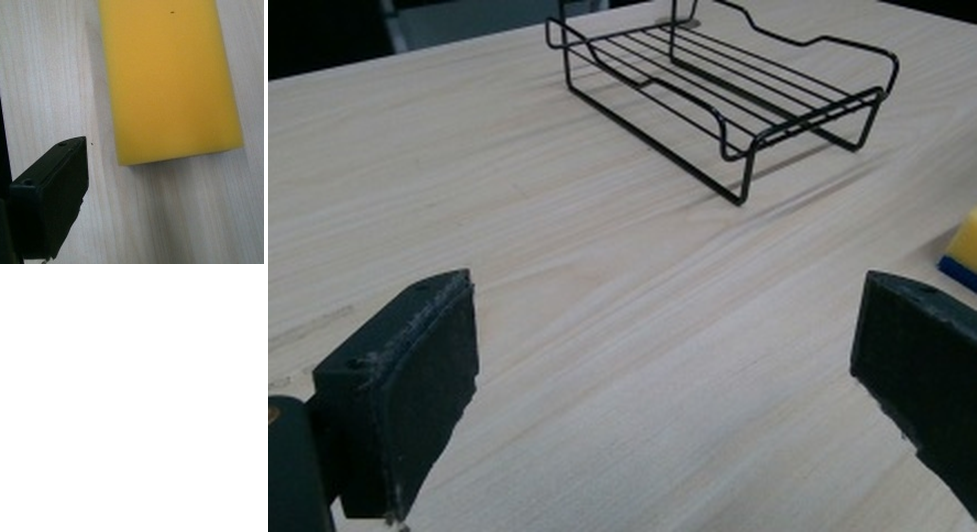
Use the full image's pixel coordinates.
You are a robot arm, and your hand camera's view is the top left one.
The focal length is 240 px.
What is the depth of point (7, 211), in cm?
6.0
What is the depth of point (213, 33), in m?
0.14
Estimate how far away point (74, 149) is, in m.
0.08
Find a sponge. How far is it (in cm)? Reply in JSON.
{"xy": [169, 77], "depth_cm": 13.1}
